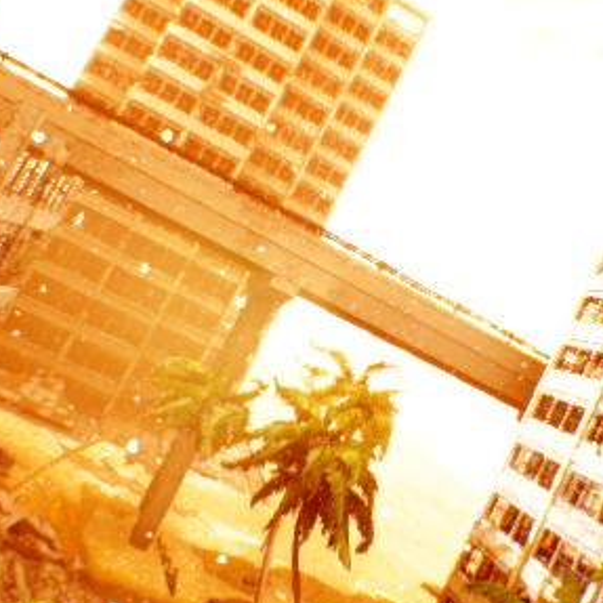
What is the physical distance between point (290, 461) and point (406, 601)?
2315 centimetres

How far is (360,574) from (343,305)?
24.5 metres

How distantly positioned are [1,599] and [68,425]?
2547 centimetres

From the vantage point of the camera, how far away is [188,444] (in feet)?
134

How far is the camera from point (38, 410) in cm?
4820

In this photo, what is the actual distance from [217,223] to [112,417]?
27.4 metres

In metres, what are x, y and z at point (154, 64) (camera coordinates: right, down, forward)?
(-11.37, -18.69, 52.04)

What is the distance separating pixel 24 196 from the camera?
808 inches

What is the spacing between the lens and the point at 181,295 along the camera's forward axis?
2307 inches

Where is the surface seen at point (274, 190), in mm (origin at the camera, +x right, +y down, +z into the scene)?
(-2320, -10114, 59481)

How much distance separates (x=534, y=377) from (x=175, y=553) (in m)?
24.2

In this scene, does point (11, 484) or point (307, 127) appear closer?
point (11, 484)

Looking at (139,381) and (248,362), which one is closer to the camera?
(139,381)

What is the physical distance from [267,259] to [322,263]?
10.0 ft

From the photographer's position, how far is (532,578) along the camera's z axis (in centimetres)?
3118

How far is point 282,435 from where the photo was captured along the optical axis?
32346 millimetres

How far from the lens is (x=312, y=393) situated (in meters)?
47.2

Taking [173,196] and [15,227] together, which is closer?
[15,227]

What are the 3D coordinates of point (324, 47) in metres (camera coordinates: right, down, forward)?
(2.31, -24.68, 63.32)

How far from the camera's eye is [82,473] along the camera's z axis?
4355cm

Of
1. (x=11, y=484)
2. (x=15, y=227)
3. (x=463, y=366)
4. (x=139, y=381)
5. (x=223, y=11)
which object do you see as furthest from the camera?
(x=139, y=381)

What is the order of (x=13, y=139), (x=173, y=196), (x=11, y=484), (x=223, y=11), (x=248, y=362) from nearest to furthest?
(x=13, y=139), (x=11, y=484), (x=173, y=196), (x=223, y=11), (x=248, y=362)

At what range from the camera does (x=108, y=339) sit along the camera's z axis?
53.0 metres
